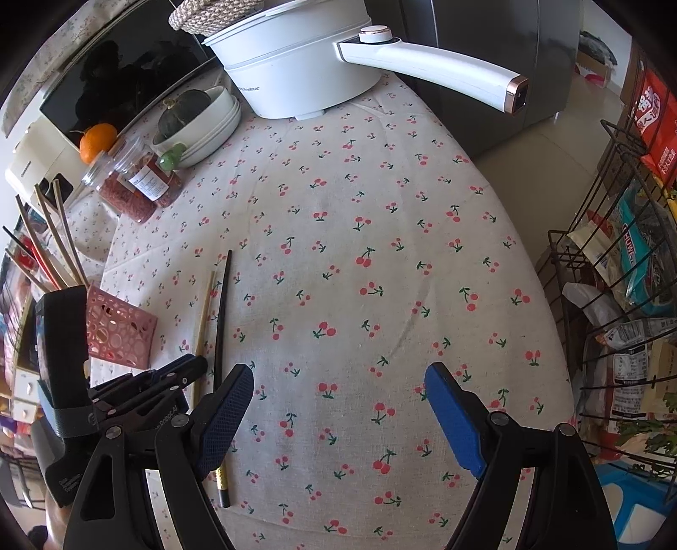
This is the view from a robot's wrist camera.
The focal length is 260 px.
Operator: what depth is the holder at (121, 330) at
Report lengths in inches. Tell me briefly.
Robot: 8.0 in or so.
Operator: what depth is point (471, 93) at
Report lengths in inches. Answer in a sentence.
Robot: That's 5.8 in.
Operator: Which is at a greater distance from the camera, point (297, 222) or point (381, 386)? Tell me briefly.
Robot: Probably point (297, 222).
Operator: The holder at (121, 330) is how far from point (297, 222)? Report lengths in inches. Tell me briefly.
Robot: Around 8.8 in, point to point.
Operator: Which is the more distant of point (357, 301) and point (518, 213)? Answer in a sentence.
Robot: Point (518, 213) is the farther one.
